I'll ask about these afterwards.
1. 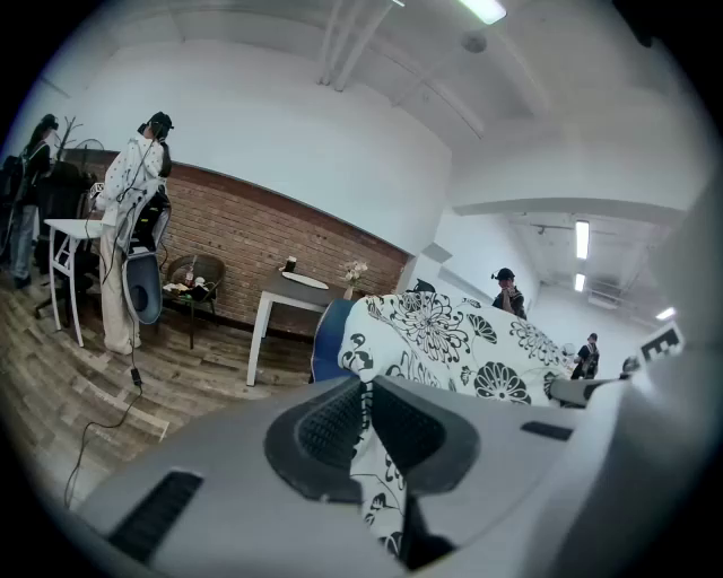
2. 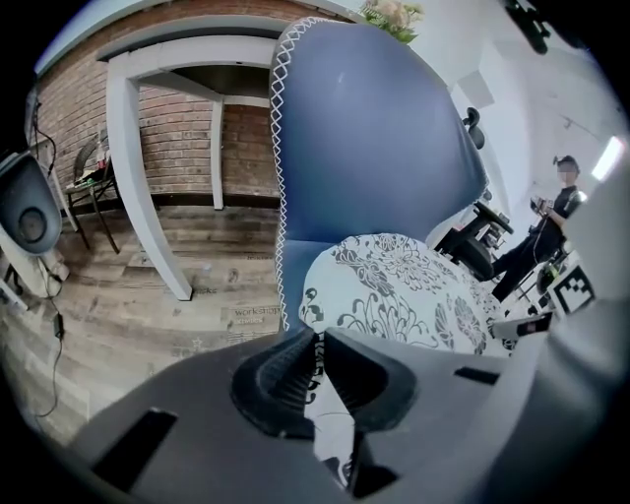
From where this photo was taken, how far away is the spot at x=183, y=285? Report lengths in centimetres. 31 cm
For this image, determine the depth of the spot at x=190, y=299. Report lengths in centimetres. 33 cm
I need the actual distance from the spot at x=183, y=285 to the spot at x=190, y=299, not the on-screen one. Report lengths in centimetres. 5 cm
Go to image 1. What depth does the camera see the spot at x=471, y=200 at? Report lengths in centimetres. 156 cm
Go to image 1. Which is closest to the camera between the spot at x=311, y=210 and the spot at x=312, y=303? the spot at x=312, y=303
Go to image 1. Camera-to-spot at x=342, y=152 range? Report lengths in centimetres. 143 cm
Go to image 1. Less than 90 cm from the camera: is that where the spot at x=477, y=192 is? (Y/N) N
